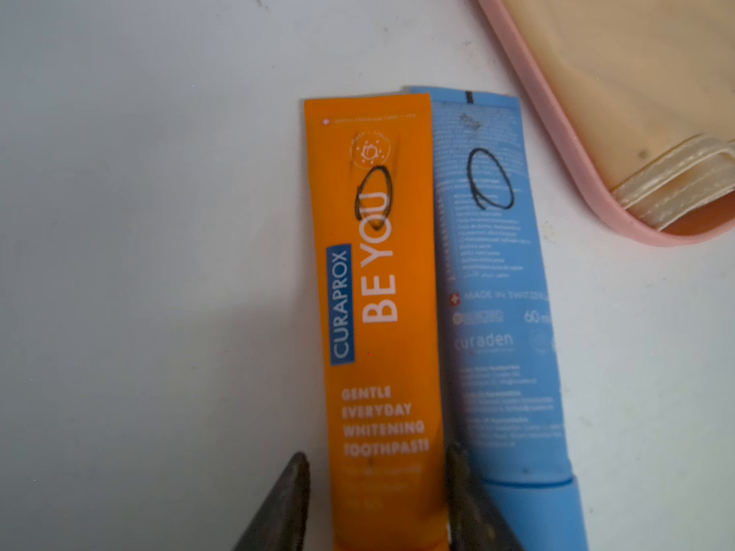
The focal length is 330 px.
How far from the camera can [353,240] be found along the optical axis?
0.098 meters

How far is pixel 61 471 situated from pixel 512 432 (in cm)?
12.2

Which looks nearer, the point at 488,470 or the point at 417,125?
the point at 488,470

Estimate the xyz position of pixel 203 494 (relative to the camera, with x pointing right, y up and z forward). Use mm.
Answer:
(-47, -58, 95)

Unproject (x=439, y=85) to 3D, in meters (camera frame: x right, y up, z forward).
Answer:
(0.029, 0.072, 0.134)

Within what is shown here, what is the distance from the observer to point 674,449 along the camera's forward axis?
114 millimetres

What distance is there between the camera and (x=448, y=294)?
10.1 cm

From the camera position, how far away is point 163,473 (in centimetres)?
9.4

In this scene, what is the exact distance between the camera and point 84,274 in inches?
4.03

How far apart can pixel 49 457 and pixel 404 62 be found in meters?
0.169

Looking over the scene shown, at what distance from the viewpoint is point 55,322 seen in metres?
0.099

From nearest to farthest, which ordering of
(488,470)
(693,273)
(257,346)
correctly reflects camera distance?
(488,470) → (257,346) → (693,273)

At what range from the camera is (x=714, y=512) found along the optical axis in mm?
111

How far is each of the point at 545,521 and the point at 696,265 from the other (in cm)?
12.0

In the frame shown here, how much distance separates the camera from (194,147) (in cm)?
11.6

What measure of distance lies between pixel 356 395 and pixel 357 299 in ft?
0.076

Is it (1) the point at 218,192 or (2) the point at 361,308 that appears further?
(1) the point at 218,192

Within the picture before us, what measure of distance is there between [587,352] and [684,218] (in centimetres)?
6.3

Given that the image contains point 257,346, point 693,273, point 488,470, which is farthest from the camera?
point 693,273

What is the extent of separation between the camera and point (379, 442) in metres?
0.081

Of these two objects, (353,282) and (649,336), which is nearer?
(353,282)

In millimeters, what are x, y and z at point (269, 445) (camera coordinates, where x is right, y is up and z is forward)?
(-29, -48, 100)

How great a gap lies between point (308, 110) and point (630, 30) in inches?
5.79
